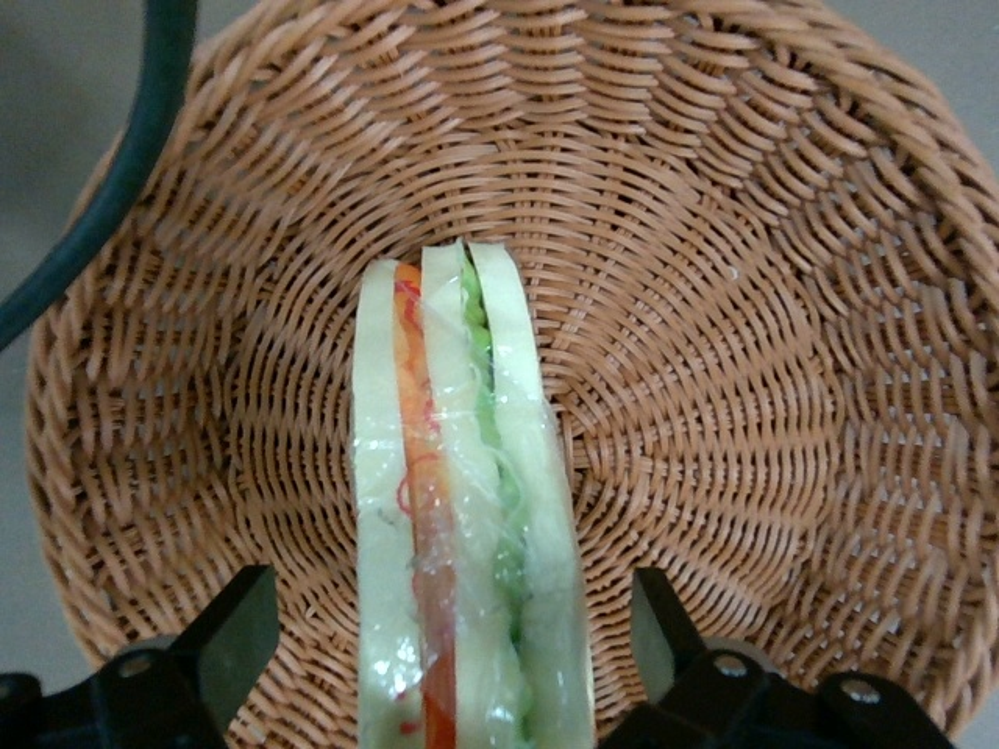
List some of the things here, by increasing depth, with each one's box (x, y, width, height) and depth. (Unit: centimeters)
- wrapped sandwich: [353, 242, 242, 507]; 12.5 cm
- brown wicker basket: [28, 0, 971, 747]; 19.9 cm

